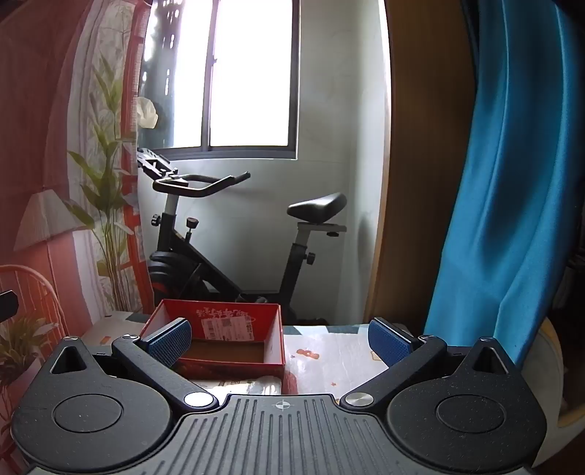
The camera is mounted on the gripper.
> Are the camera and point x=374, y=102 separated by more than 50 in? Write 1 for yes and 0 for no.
0
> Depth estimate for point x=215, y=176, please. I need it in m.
1.32 m
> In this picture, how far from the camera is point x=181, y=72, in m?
1.29 m
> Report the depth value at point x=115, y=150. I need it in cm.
75 cm
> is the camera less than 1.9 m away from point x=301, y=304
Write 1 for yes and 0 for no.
1
